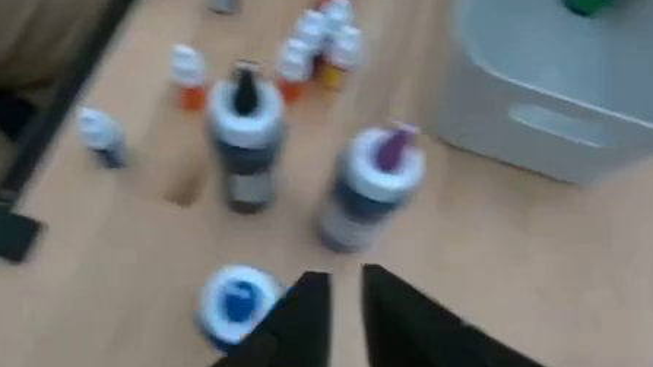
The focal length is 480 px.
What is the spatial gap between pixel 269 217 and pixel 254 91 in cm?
10.6

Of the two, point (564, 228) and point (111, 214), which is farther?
point (564, 228)

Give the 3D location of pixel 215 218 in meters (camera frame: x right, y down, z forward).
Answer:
(-0.064, 0.020, 0.268)

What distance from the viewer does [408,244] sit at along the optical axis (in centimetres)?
28.1

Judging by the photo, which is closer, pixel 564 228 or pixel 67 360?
pixel 67 360

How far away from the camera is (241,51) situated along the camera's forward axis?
1.035 feet

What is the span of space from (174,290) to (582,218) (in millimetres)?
250

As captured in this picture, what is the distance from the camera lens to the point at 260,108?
19.3 centimetres

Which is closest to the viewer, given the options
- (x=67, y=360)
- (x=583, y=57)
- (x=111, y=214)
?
(x=67, y=360)

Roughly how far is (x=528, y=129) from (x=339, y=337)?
15.3 centimetres

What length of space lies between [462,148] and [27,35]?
564 mm

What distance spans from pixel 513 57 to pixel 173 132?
0.24 m

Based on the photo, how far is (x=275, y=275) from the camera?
0.856 feet

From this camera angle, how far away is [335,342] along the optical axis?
0.828 ft

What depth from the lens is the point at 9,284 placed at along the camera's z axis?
0.24m

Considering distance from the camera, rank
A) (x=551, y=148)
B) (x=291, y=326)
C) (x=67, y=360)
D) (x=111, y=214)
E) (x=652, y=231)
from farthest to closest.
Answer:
(x=652, y=231), (x=551, y=148), (x=111, y=214), (x=67, y=360), (x=291, y=326)

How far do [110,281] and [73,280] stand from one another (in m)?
0.02

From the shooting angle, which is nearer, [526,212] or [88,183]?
[88,183]

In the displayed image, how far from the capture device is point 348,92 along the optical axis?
31.6 cm

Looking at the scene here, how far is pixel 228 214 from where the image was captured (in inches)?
10.65

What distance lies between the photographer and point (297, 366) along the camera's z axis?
61mm

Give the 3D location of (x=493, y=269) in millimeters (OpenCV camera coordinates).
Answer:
(97, 51, 283)

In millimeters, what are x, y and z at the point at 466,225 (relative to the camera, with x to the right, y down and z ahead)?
(84, 26, 291)
